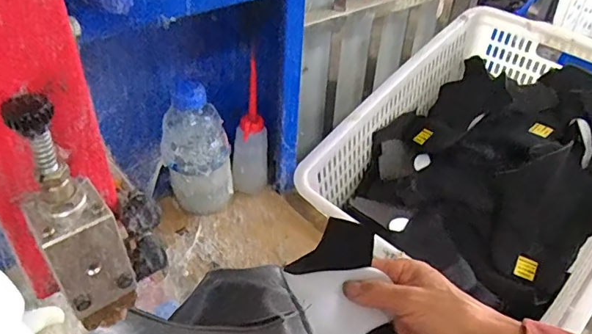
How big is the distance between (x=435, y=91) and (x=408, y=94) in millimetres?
70

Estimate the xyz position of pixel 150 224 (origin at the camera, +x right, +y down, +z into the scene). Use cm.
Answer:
(-8.2, 3.3, 27.3)

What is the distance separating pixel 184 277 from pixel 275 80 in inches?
10.64

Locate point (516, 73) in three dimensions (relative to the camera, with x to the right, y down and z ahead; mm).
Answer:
(430, -182, 946)

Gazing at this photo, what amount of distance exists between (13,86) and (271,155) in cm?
47.9

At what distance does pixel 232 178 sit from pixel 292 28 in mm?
223

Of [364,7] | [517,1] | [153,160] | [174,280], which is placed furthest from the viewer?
[517,1]

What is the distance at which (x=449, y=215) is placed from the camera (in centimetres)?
81.5

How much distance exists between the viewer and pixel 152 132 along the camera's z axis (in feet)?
2.078

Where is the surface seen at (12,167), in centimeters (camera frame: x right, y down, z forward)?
(-13.3, 0.0, 22.6)

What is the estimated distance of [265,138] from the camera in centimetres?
67.0

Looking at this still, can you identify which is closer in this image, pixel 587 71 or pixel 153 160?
pixel 153 160

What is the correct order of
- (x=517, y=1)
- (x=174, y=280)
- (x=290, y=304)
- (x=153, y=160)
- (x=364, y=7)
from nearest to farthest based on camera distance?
1. (x=290, y=304)
2. (x=174, y=280)
3. (x=153, y=160)
4. (x=364, y=7)
5. (x=517, y=1)

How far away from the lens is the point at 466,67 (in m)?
0.967

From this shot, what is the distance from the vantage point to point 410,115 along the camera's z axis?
2.961 ft

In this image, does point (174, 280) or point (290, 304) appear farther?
point (174, 280)

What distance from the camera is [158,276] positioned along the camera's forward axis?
0.587 metres

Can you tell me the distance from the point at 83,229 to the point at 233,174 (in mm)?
444

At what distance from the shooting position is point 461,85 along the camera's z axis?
3.088 ft

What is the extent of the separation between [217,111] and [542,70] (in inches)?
25.07

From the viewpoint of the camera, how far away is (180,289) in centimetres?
57.5

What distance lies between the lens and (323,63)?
33.70 inches

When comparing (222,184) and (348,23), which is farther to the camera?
(348,23)
